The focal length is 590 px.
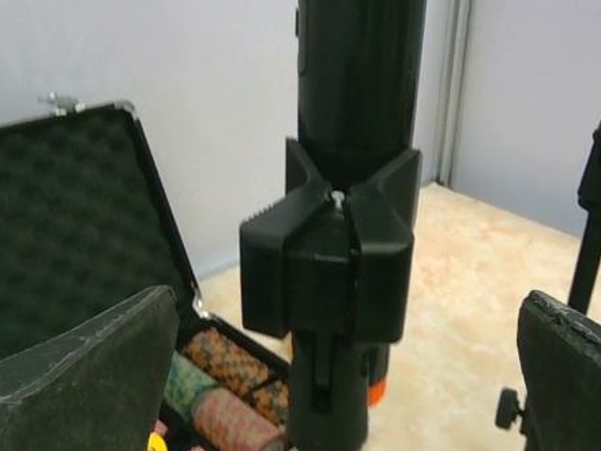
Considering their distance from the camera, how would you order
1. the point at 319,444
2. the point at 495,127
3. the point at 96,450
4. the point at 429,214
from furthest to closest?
the point at 495,127
the point at 429,214
the point at 319,444
the point at 96,450

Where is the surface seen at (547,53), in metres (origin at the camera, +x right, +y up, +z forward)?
(0.348, 0.242, 0.806)

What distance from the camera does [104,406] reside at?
0.360ft

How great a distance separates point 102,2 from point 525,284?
1.760 feet

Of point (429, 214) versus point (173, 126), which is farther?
point (429, 214)

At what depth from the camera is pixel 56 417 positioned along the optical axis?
93 mm

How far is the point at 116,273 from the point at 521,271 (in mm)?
464

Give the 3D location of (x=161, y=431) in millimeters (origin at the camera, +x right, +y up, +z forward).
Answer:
(-108, -162, 468)

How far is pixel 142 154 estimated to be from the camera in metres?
0.555

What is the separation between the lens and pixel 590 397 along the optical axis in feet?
0.327

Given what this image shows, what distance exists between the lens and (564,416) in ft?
0.366

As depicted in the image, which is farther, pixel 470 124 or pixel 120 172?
pixel 470 124

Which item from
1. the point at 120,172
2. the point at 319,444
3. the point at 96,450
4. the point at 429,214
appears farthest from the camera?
the point at 429,214

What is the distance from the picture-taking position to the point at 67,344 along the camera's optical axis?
0.354ft

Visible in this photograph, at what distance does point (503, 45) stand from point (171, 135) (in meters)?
0.516

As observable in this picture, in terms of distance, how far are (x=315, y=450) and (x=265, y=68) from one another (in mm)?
580

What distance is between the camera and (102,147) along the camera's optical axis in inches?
21.15

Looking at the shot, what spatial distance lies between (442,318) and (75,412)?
56.0 cm

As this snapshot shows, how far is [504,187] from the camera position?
0.929 m

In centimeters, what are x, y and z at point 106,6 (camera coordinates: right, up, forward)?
(-17.5, 19.9, 54.7)

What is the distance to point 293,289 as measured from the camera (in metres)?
0.130

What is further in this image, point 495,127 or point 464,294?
point 495,127

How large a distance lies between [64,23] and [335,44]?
44.6cm
